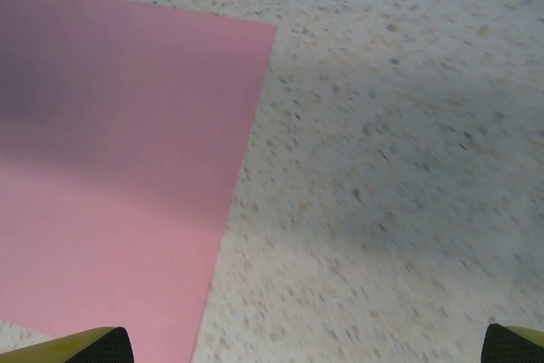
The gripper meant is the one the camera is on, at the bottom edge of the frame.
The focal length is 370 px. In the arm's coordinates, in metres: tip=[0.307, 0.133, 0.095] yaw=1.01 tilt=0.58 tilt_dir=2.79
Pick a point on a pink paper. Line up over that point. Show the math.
Pink paper: at (128, 99)
Spot straight below the gripper: (330, 298)
Offset right in the picture ≈ -0.109 m
Offset up in the picture ≈ 0.106 m
Picture right, in the arm's axes = (cos(yaw), sin(yaw)) = (cos(1.01), sin(1.01)) = (0.532, 0.847)
Picture up, in the arm's axes = (-sin(yaw), cos(yaw)) = (-0.847, 0.532)
Move = offset right × picture right + offset up × picture up = -0.109 × (0.532, 0.847) + 0.106 × (-0.847, 0.532) = (-0.148, -0.036) m
Target = tip + move = (0.307, 0.133) + (-0.148, -0.036) = (0.159, 0.097) m
Distance to move = √((-0.148)² + (-0.036)²) = 0.152 m
Lined up before the move (within 0.02 m)? 0.152 ≥ 0.02, so no
